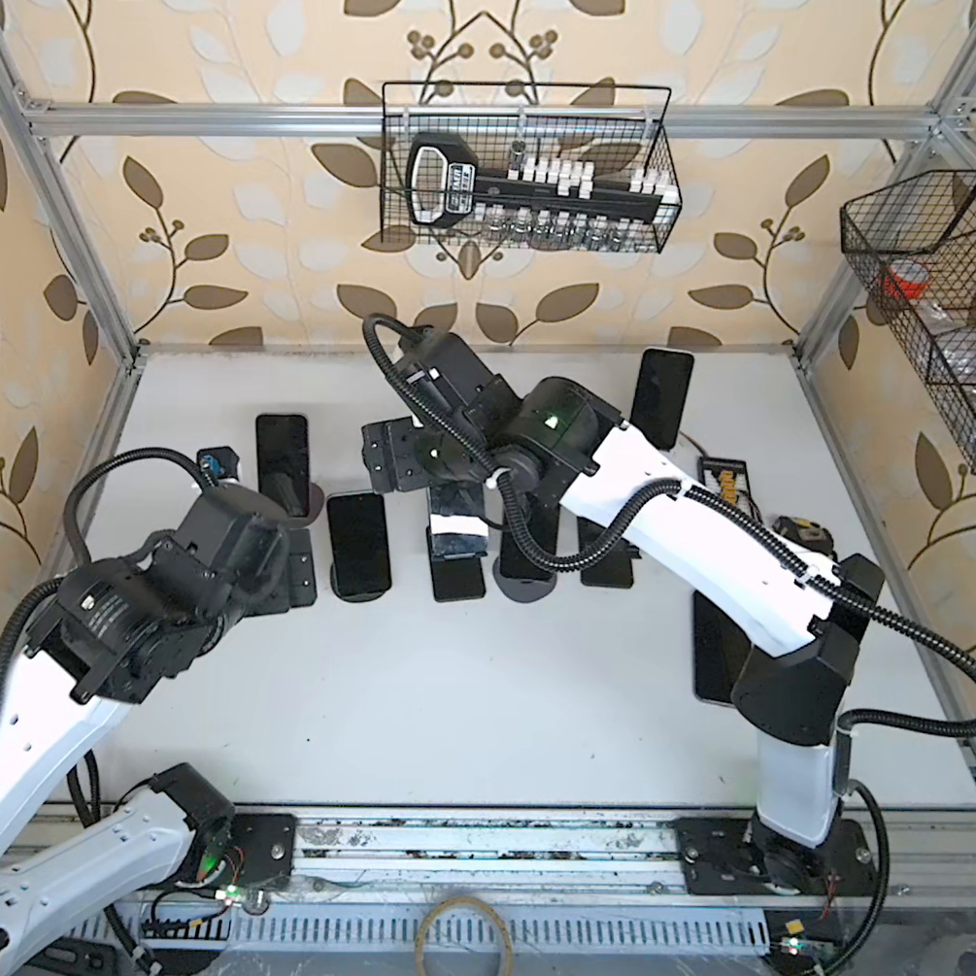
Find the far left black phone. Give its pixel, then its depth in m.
(282, 452), 0.973 m
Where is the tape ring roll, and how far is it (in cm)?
(504, 937), 70.3 cm
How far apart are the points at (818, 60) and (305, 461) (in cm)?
82.6
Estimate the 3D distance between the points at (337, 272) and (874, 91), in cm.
77.5
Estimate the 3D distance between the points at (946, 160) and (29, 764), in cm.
116.0
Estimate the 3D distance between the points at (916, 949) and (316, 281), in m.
1.094
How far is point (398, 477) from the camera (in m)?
0.644
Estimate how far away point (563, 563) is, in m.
0.449
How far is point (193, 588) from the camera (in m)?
0.482
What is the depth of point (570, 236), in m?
0.905
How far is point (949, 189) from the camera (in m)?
0.937
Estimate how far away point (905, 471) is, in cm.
102.8
